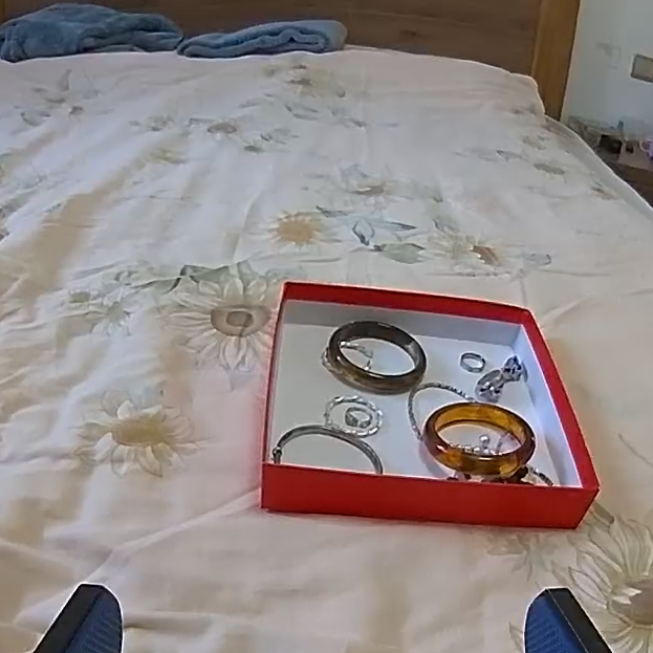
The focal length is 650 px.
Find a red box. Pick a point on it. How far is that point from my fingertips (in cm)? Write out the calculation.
Where the fingertips would meet: at (329, 603), depth: about 12.9 cm
Red box: at (310, 308), depth: about 52.0 cm
Forward = object depth - fingertip depth = 52.0 - 12.9 = 39.1 cm
Right of the fingertips: about -1.2 cm
Down from the fingertips: about -13.1 cm
Straight-line distance = sqrt(forward^2 + right^2 + down^2) = sqrt(39.1^2 + (-1.2)^2 + (-13.1)^2) = 41.3 cm
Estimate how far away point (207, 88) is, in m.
1.209
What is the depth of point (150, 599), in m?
0.326
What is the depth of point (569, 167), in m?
1.065
